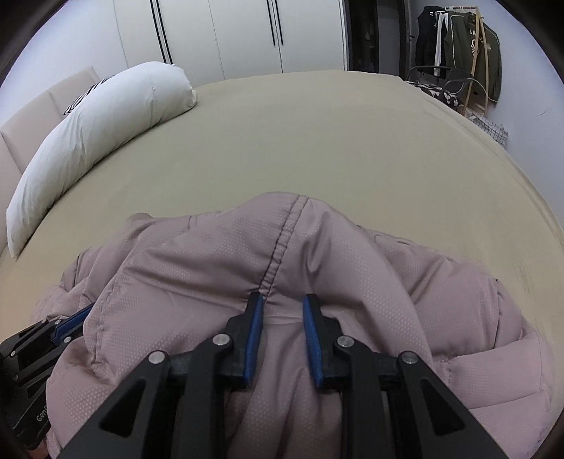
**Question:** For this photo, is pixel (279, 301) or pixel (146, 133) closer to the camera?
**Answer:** Closer: pixel (279, 301)

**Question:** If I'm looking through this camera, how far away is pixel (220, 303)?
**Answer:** It's roughly 133 millimeters from the lens.

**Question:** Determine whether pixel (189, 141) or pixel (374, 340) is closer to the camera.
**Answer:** Going with pixel (374, 340).

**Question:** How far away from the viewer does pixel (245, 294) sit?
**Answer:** Roughly 132 millimeters.

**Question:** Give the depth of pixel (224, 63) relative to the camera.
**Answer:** Estimated at 1245 millimeters.

